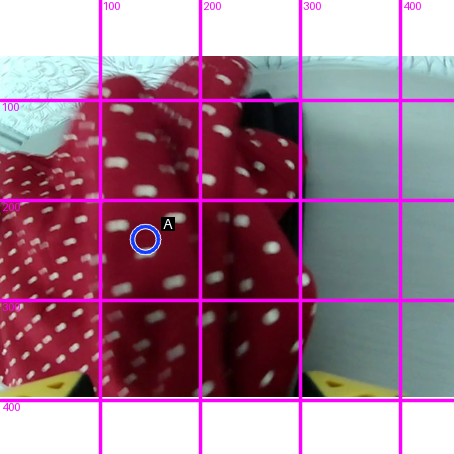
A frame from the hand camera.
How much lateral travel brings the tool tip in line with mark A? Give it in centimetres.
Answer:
1.5 cm left
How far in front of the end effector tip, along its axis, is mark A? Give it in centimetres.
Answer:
0.5 cm
